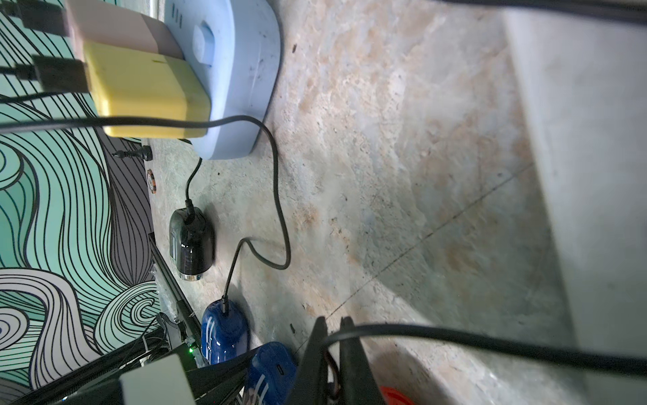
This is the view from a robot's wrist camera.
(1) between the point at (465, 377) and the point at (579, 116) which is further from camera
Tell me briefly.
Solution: I'd go with the point at (465, 377).
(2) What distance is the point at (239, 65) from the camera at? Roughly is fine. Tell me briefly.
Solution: The camera is 0.11 metres from the point at (239, 65).
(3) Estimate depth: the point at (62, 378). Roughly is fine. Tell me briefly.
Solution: Estimated at 0.48 metres.
